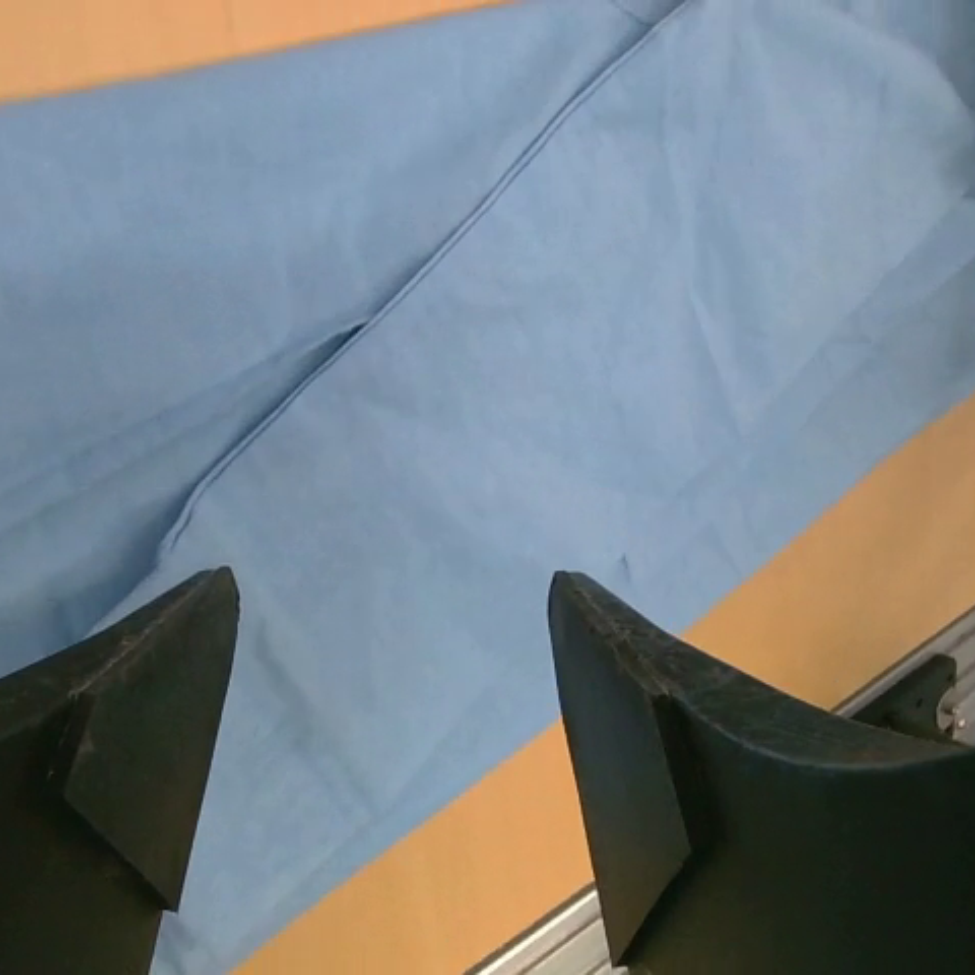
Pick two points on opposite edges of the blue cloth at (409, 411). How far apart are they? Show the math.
Physical size ≈ 25.3 cm
Endpoints: (341, 44), (477, 777)
Apparent size = √((477 - 341)² + (777 - 44)²) = 746 px
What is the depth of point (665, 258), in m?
0.300
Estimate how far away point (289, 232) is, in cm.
22.3
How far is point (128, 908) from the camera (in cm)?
9.8
